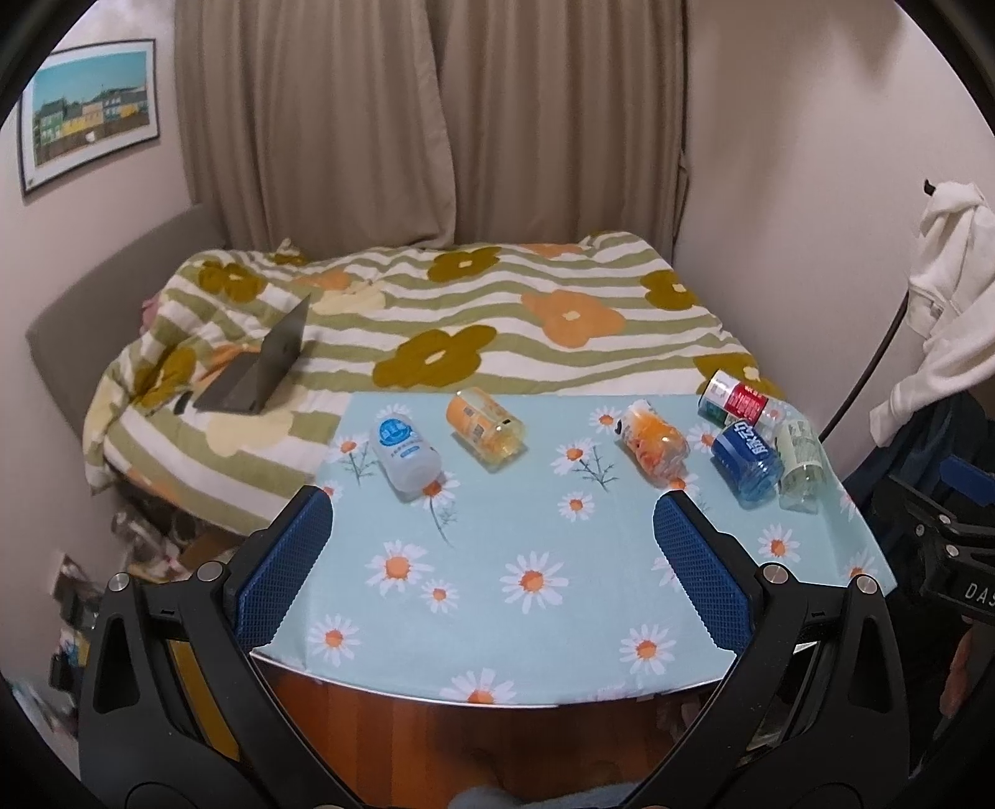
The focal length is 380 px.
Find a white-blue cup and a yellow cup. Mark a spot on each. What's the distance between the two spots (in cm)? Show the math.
White-blue cup: at (406, 455), depth ≈ 38.4 cm
Yellow cup: at (489, 427), depth ≈ 42.0 cm
Offset across the image ≈ 8.9 cm
Depth offset = 42.0 - 38.4 = 3.6 cm
Straight-line distance = √(offset across the image² + depth offset²) = √(8.9² + 3.6²) = 9.6 cm
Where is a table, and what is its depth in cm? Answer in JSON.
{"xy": [535, 623], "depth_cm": 29.7}
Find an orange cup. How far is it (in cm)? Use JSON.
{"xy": [653, 444], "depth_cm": 39.9}
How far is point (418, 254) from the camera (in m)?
1.419
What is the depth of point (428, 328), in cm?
103.1
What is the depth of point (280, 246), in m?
1.548
